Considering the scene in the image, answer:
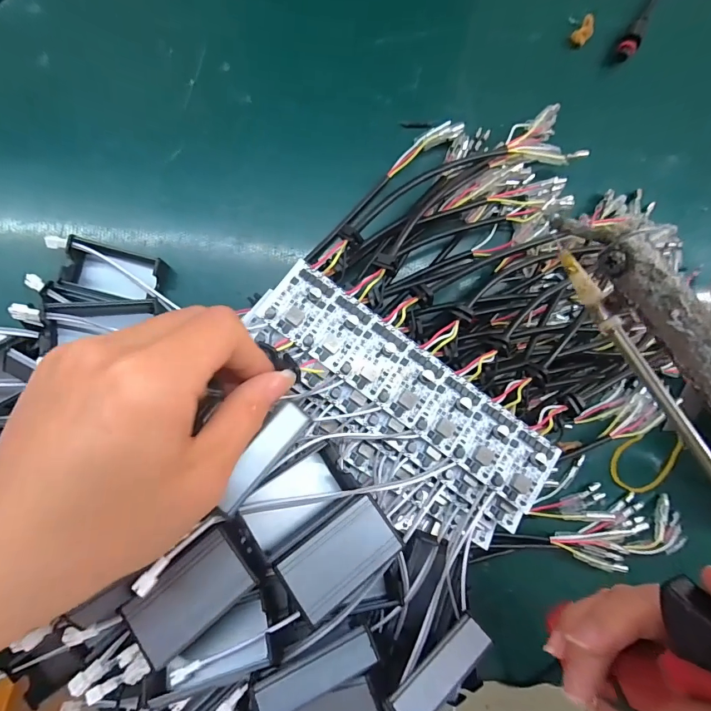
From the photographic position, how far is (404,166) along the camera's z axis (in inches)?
10.09

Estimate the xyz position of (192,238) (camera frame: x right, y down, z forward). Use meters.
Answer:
(-0.104, -0.072, 0.243)

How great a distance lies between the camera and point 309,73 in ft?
0.847

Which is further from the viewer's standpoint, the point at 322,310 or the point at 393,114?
the point at 393,114

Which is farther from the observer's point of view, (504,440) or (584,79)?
(584,79)

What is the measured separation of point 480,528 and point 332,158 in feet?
0.793

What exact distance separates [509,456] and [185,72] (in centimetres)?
30.4

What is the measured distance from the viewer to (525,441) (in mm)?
216

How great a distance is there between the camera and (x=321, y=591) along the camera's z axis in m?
0.163

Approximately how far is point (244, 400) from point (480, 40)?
0.974ft

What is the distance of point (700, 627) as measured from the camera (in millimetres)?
130

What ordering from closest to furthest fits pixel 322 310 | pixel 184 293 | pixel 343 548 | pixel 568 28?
1. pixel 343 548
2. pixel 322 310
3. pixel 184 293
4. pixel 568 28

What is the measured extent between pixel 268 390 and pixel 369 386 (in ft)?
0.210

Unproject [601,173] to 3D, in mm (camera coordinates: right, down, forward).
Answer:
(166, -124, 283)

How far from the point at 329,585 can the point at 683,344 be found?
0.151m

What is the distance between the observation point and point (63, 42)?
9.54 inches

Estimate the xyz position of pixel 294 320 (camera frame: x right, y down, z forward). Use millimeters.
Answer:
(-34, -18, 205)

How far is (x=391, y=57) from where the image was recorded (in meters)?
0.266

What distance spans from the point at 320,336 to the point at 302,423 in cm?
5.8

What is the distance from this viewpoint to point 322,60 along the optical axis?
0.851 feet

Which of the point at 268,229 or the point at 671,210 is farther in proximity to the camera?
the point at 671,210

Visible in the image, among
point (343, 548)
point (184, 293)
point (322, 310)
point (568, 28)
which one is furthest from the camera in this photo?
point (568, 28)

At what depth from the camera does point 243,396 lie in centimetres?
15.2
